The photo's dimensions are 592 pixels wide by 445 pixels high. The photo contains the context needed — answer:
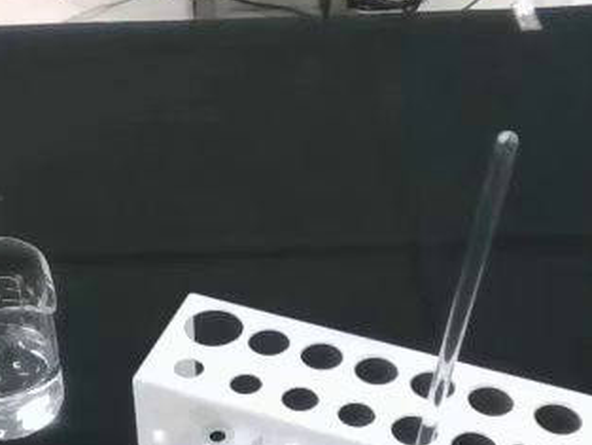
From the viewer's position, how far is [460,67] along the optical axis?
0.994 meters

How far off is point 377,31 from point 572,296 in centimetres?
37.2

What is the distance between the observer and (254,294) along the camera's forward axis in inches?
29.55

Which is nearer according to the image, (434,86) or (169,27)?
(434,86)

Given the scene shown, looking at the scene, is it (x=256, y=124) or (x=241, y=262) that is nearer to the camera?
(x=241, y=262)

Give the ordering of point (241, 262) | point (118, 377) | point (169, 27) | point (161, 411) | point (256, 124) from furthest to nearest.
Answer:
point (169, 27), point (256, 124), point (241, 262), point (118, 377), point (161, 411)

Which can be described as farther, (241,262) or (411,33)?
(411,33)

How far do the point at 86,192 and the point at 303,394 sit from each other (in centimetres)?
32.8

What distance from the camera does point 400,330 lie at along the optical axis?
727 millimetres

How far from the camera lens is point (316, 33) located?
1.037 metres

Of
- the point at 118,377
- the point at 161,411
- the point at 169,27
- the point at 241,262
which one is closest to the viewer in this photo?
the point at 161,411

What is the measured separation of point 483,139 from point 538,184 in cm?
6.8

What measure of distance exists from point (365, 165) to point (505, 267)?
5.80 inches

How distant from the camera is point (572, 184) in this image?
86.1 centimetres

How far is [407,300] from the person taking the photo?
29.55 inches

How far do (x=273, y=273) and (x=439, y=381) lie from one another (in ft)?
0.853

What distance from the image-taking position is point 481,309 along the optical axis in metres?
0.746

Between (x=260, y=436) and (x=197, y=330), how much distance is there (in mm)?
90

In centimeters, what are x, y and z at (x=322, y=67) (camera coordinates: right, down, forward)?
(2.2, -13.1, 99.1)

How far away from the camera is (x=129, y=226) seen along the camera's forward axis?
80.5 centimetres

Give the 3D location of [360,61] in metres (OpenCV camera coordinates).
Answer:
(0.054, -0.136, 0.999)

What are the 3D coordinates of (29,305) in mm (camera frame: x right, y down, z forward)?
(-150, 47, 643)

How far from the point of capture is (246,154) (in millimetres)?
881
